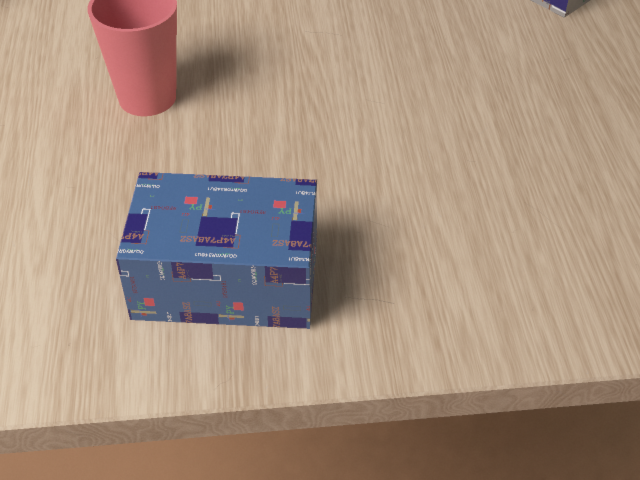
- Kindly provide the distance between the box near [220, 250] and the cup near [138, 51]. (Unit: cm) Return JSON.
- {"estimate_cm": 20.3}
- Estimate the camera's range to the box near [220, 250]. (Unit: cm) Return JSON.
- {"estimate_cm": 57.0}
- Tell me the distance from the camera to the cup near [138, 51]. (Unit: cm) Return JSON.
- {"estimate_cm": 69.2}
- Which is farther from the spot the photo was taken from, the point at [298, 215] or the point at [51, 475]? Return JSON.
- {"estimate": "point at [51, 475]"}
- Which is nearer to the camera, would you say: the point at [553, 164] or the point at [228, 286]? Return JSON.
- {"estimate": "point at [228, 286]"}
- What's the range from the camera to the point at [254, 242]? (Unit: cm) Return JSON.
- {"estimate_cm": 57.5}
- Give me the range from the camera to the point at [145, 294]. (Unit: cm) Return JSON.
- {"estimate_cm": 58.9}
